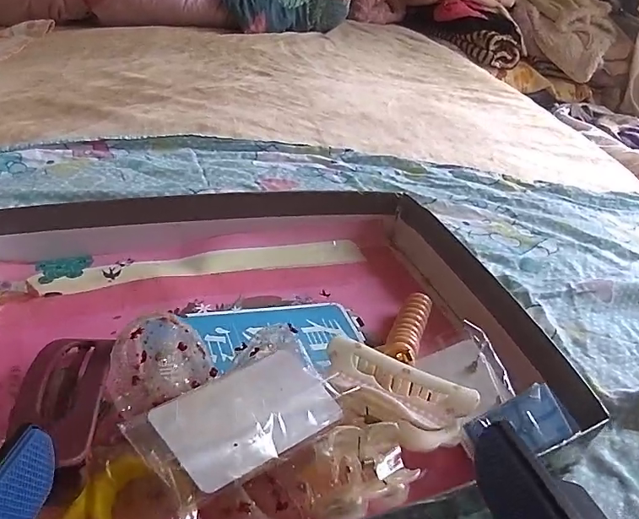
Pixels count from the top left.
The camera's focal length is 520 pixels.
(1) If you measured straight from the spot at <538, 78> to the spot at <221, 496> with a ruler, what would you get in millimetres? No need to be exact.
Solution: The segment joining the spot at <538, 78> and the spot at <221, 496> has a length of 1769 mm.
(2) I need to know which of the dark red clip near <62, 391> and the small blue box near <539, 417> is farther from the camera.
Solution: Given the dark red clip near <62, 391> and the small blue box near <539, 417>, the farther one from the lens is the small blue box.
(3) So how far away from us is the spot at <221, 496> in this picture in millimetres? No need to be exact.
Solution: In this image, the depth of the spot at <221, 496> is roughly 175 mm.
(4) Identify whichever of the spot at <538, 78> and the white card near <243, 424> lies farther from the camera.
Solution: Of the spot at <538, 78> and the white card near <243, 424>, the more distant from the viewpoint is the spot at <538, 78>.
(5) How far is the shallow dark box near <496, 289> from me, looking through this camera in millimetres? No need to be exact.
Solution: The shallow dark box near <496, 289> is at a depth of 302 mm.
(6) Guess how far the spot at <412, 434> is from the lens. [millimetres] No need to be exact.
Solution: The distance from the camera to the spot at <412, 434> is 213 mm.
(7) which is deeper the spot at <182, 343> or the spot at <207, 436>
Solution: Between the spot at <207, 436> and the spot at <182, 343>, the one that lies farther from the camera is the spot at <182, 343>.
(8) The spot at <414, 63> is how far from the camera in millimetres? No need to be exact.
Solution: The spot at <414, 63> has a depth from the camera of 1062 mm.
